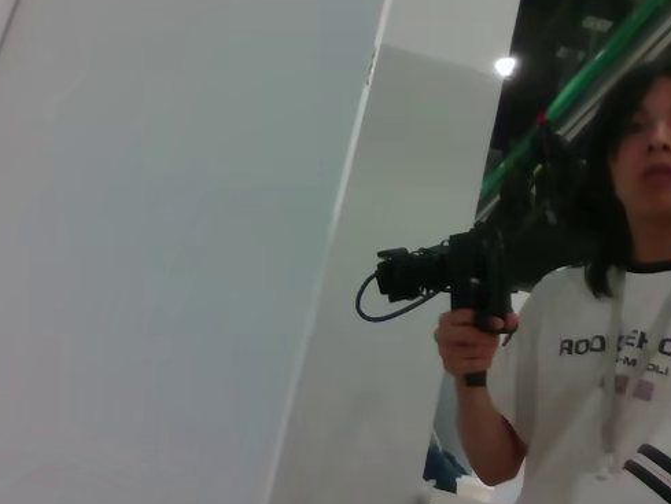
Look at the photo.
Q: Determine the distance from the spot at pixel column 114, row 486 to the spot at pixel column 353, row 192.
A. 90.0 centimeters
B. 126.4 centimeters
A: B
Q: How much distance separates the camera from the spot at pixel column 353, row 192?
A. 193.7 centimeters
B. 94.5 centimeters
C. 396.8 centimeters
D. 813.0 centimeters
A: A
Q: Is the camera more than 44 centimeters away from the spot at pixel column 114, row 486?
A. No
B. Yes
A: B
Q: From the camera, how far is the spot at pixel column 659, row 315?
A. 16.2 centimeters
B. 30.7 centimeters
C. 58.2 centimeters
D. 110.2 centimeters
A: D
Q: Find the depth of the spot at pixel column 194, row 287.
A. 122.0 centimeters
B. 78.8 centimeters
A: B
